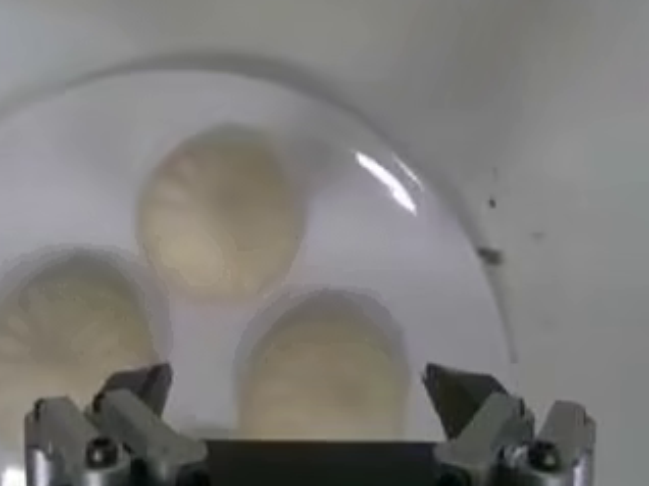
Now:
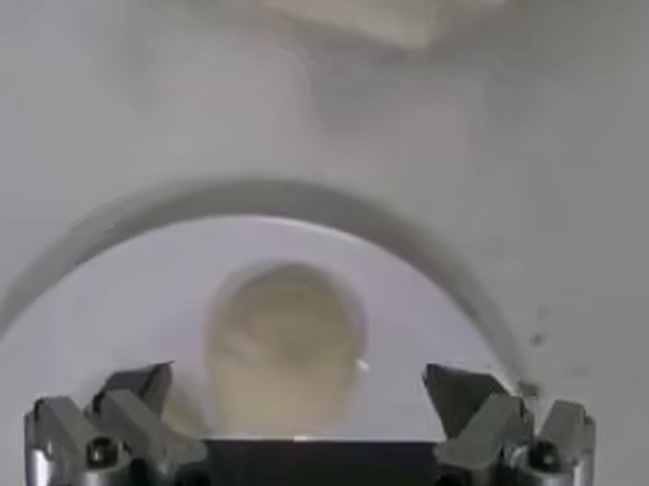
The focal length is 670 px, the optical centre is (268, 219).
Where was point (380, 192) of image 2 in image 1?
[313, 43]
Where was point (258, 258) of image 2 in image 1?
[183, 102]
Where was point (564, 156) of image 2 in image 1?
[504, 4]
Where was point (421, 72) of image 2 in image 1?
out of view
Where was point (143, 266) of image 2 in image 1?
[61, 111]
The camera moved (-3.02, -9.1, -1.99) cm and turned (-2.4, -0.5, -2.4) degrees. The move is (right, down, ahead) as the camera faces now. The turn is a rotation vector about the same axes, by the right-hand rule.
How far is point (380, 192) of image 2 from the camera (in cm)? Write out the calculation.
In image 1: (313, 43)
Lens distortion: small
With the camera's turn undone = (313, 43) rotated by (2.4, 0.5, 2.4) degrees = (327, 15)
Disparity in y = 15 - 192 = -177 px
Pixels from centre = 15 - 219 = -204 px
Depth = (focal length · move down - pixels from centre · move ahead) / disparity = (670 · (-9.1) - (-204) · (-1.99)) / (-177) = (-6097 - 405.96) / (-177) = -6502.96 / (-177) = 36.7 cm
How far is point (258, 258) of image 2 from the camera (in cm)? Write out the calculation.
In image 1: (183, 102)
Lens distortion: small
With the camera's turn undone = (183, 102) rotated by (2.4, 0.5, 2.4) degrees = (194, 70)
Disparity in y = 70 - 258 = -188 px
Pixels from centre = 70 - 219 = -149 px
Depth = (focal length · move down - pixels from centre · move ahead) / disparity = (670 · (-9.1) - (-149) · (-1.99)) / (-188) = (-6097 - 296.51) / (-188) = -6393.51 / (-188) = 34.0 cm
